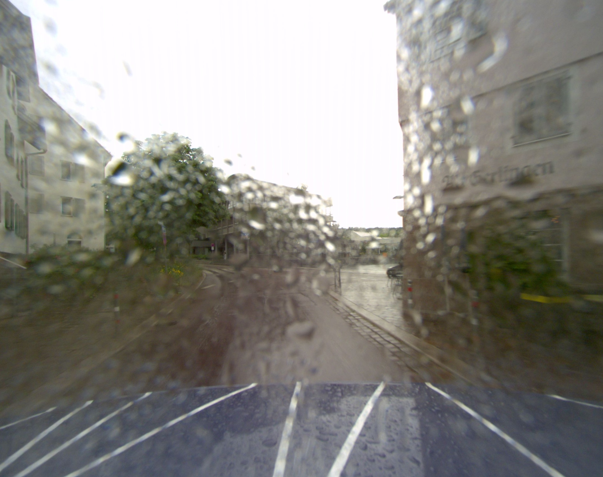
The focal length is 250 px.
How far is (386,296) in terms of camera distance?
31.7ft

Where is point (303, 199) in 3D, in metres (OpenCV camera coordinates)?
(0.27, -7.66, 50.96)

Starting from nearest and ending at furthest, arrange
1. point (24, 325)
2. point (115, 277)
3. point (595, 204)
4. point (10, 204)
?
point (595, 204)
point (24, 325)
point (10, 204)
point (115, 277)

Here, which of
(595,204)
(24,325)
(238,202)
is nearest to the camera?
(595,204)

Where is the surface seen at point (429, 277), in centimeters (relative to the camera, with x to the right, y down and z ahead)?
(319, 97, 624)

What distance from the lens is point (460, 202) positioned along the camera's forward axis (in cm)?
600

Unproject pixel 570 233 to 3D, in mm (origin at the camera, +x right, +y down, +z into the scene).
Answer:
(5191, -90, 4917)

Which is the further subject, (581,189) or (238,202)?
(238,202)

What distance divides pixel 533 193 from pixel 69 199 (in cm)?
2971

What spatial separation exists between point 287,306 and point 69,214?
29.8 m

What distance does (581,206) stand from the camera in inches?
186

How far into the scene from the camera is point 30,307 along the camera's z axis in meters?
6.88

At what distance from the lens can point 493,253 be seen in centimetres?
466

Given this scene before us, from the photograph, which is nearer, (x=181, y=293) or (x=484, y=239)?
(x=484, y=239)

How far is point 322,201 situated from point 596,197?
50206 mm

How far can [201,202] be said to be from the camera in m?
15.7

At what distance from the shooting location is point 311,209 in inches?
2167

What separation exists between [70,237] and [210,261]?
23878mm

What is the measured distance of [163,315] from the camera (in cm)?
716

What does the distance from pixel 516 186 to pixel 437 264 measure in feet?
7.27

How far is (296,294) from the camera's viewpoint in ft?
35.5

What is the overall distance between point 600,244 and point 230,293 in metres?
11.5

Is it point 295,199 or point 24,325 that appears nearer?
point 24,325
